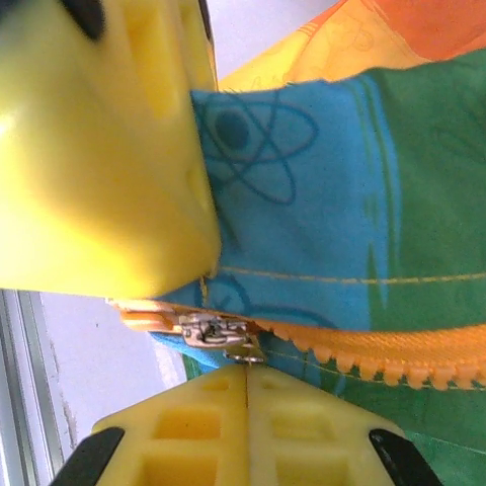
Before approaching the orange zipper teeth at (405, 349), the arm must first move 0.030 meters to the right and 0.021 meters up.
Getting the TCP in line with the metal zipper slider at (213, 330) takes 0.007 meters to the left and 0.022 meters up.
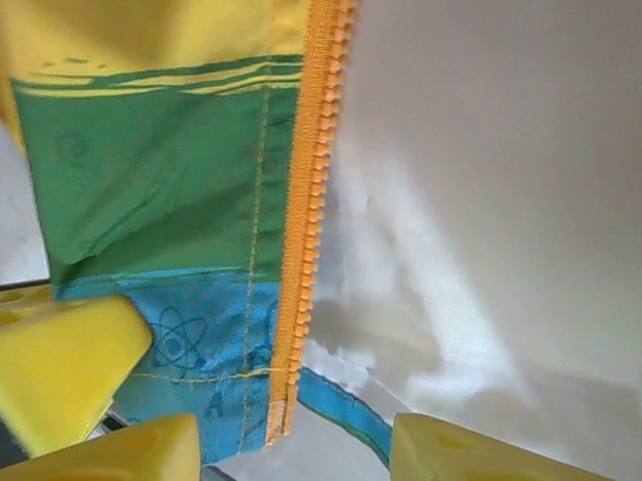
Before approaching the unjoined zipper at (319, 165), the arm must first move 0.005 meters to the right and 0.034 meters up.
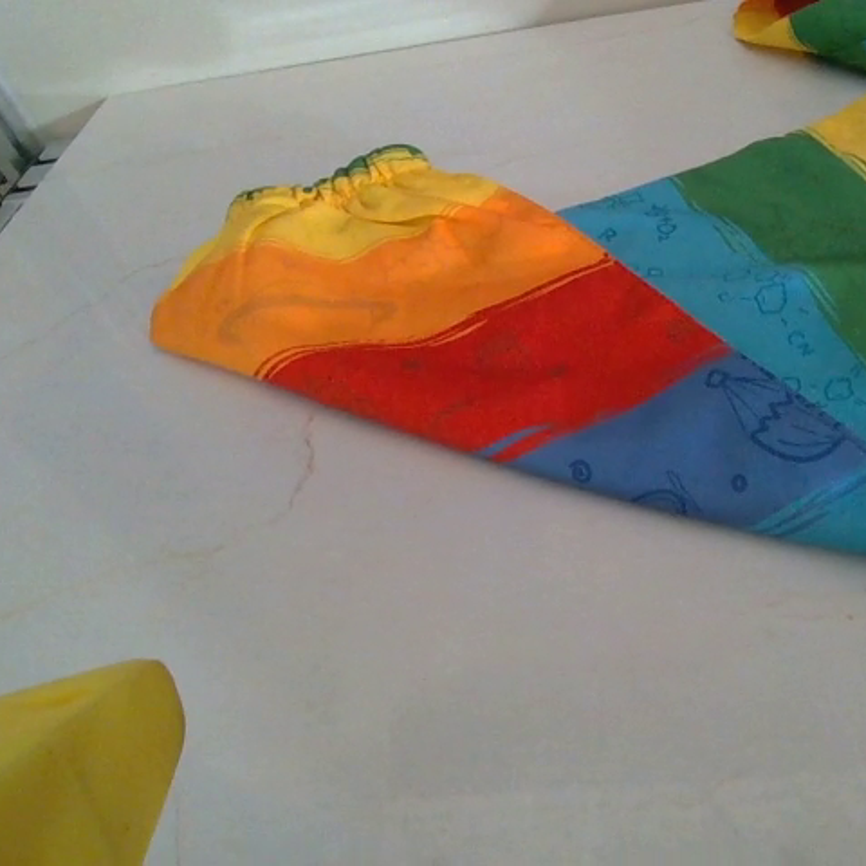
Before approaching the sleeve cuff at (331, 197), the arm must first move 0.076 meters to the left and 0.036 meters up.
